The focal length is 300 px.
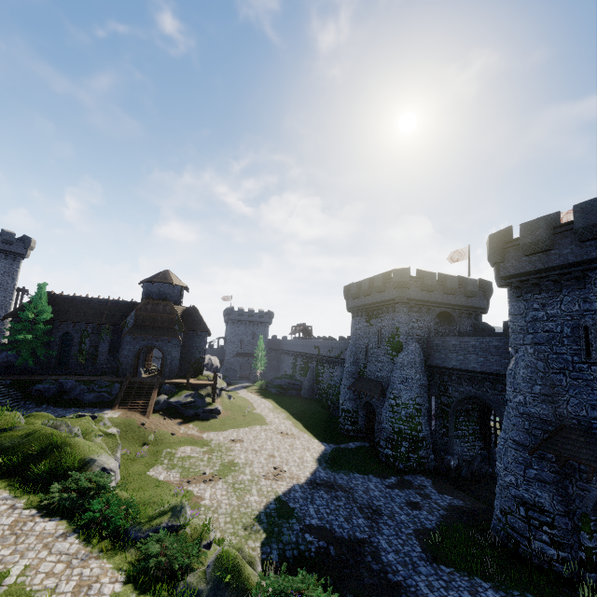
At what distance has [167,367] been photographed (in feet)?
115

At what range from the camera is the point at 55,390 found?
28203 mm

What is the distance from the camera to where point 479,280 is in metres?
30.7

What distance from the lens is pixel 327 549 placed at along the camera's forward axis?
14.0m

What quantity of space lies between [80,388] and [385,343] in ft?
97.8

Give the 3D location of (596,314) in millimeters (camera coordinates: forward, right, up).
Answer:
(13883, 13861, -759)

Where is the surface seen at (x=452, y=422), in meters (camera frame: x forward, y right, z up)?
(24.67, 12.76, -10.22)

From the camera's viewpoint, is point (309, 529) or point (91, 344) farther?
point (91, 344)

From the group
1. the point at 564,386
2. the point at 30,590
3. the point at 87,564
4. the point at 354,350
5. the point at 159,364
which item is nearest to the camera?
the point at 30,590

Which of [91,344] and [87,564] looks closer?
[87,564]

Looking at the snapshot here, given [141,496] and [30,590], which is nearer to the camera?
[30,590]

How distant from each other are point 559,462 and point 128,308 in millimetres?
42066

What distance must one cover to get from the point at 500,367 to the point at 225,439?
76.2 feet

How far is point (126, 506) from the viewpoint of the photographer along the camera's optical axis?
38.9 feet

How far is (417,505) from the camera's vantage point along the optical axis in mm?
18812

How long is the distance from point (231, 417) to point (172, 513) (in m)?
23.9

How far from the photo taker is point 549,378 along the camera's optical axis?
1543 cm

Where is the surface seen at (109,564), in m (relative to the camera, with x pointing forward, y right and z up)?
(9.14, -5.78, -8.16)

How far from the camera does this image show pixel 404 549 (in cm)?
1440

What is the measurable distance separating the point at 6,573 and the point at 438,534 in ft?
59.3

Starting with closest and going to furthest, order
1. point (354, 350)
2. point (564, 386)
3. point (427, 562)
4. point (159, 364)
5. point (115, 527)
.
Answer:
point (115, 527) < point (427, 562) < point (564, 386) < point (354, 350) < point (159, 364)

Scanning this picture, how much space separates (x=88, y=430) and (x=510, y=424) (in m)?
26.1

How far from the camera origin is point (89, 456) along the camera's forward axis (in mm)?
13953
